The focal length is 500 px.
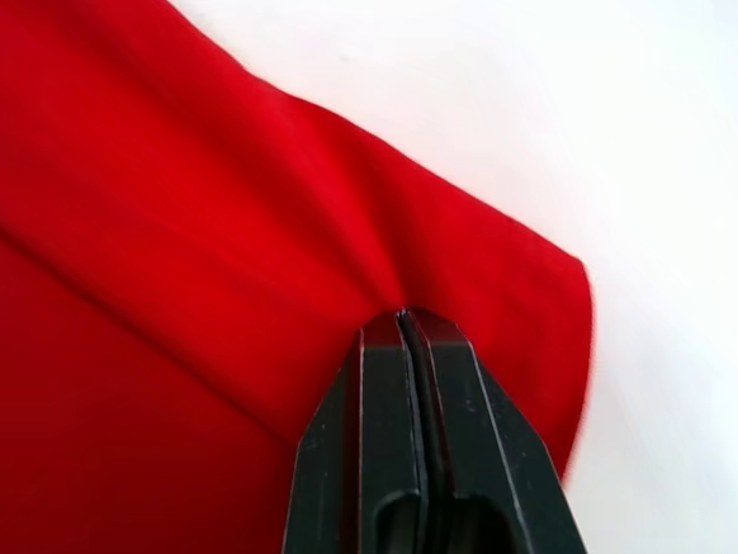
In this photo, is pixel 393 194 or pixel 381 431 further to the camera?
pixel 393 194

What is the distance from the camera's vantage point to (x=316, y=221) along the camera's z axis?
3.86 inches

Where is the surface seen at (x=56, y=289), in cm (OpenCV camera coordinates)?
(-5.4, 0.2, 8.6)

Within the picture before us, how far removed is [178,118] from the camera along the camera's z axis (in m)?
0.099

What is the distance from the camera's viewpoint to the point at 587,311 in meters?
0.104

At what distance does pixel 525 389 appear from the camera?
0.095 metres

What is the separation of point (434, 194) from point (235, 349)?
2.01 inches

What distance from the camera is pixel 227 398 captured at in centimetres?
8.5

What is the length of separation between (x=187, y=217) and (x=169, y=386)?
0.103ft

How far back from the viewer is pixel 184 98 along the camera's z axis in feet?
0.326

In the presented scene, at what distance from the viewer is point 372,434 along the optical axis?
0.062 m

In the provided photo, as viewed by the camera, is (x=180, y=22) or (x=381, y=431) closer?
(x=381, y=431)

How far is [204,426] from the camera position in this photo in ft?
0.274

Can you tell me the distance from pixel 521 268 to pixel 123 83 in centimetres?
8.9

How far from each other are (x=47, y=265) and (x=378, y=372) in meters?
0.061

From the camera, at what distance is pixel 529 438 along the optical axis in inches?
2.44

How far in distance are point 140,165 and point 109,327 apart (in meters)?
0.032

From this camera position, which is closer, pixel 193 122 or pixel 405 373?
pixel 405 373

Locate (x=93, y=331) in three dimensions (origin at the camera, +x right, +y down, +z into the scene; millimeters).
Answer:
(-47, 9, 86)

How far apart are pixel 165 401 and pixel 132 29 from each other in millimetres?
74

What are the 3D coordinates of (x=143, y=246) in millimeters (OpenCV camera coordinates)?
(-40, -5, 90)
